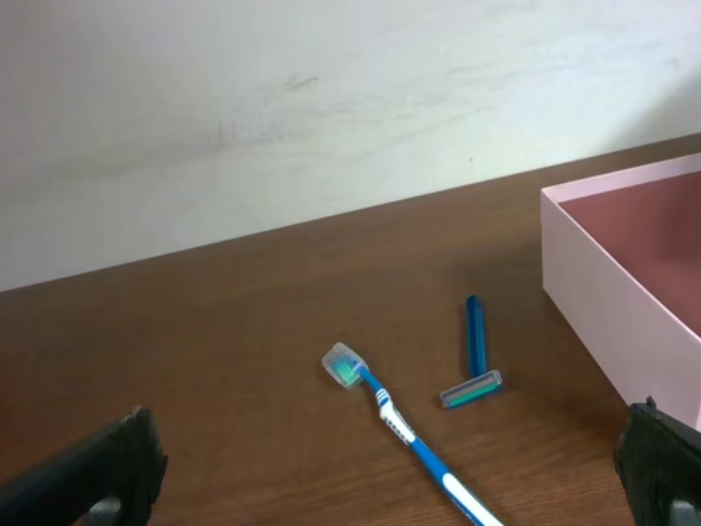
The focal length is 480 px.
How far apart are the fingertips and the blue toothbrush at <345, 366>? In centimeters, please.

26.4

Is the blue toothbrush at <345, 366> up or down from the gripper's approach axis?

down

